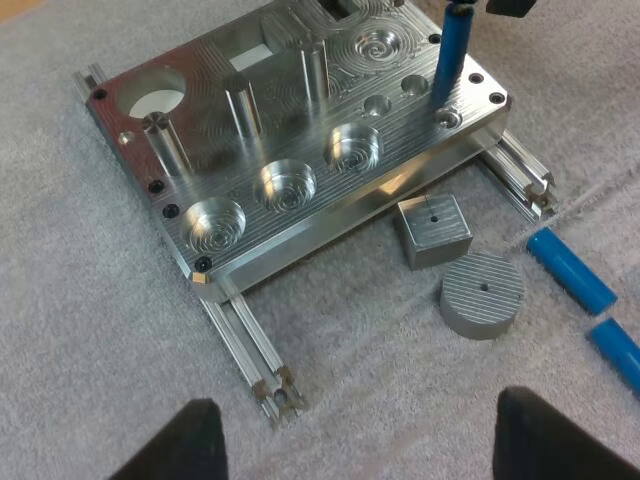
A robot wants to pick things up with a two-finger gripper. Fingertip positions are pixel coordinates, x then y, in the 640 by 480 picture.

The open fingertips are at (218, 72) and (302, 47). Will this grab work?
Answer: No

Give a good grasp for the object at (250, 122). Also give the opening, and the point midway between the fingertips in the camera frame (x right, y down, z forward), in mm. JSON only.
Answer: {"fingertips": [[217, 123], [273, 108]], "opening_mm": 38, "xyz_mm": [-57, -88, 398]}

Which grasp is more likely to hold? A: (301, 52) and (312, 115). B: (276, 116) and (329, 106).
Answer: A

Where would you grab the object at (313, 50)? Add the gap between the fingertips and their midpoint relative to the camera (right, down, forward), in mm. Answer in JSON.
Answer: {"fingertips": [[275, 100], [357, 61]], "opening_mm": 63, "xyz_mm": [-11, -115, 410]}

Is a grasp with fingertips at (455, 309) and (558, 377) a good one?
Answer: No

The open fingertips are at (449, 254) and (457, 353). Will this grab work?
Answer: No

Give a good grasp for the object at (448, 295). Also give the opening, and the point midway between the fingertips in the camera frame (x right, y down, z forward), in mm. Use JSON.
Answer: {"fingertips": [[425, 283], [532, 321]], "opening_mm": 70, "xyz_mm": [94, 33, 395]}

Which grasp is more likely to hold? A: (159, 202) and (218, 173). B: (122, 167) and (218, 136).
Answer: B

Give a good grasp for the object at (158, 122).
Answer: [[141, 164], [198, 140]]

